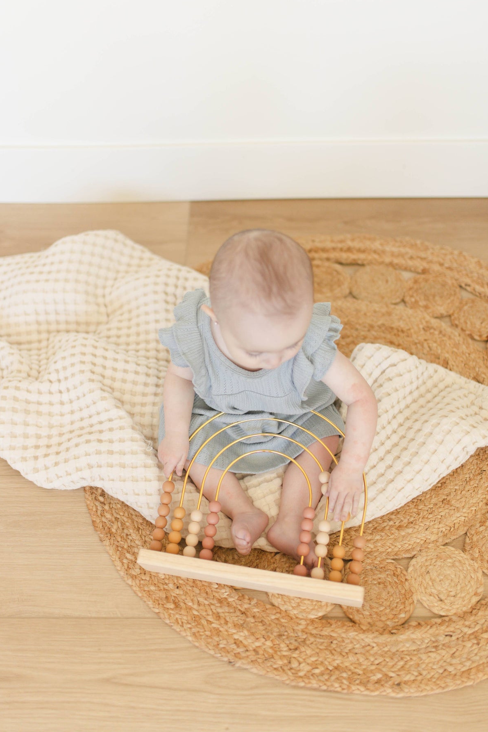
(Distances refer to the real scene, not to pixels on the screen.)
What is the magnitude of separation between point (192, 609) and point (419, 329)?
2.22 feet

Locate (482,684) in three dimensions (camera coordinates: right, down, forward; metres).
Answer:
(0.32, 0.43, 0.93)

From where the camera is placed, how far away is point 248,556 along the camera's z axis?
1.06 metres

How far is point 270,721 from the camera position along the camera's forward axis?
2.97ft

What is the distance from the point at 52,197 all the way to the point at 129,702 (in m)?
1.18

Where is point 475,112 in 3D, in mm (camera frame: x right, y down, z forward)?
(503, -551, 1475)

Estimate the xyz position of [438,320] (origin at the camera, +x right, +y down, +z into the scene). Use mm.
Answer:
(385, -91, 1356)

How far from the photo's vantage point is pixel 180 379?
1.08 m

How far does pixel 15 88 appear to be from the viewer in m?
1.51

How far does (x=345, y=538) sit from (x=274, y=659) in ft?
0.70

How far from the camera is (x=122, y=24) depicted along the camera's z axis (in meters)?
1.37

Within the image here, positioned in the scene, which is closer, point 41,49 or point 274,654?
point 274,654

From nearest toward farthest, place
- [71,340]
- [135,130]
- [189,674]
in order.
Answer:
[189,674] < [71,340] < [135,130]

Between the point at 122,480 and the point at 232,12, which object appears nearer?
the point at 122,480

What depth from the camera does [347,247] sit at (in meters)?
1.49

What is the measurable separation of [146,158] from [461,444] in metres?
0.98

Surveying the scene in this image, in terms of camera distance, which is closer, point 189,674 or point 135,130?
point 189,674

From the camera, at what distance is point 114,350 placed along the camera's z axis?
1.25m

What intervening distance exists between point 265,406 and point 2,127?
98cm

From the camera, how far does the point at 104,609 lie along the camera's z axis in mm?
1020

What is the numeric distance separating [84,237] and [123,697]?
874 mm

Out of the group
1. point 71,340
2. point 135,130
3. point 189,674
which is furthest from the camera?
point 135,130

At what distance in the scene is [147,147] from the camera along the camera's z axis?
5.15 feet
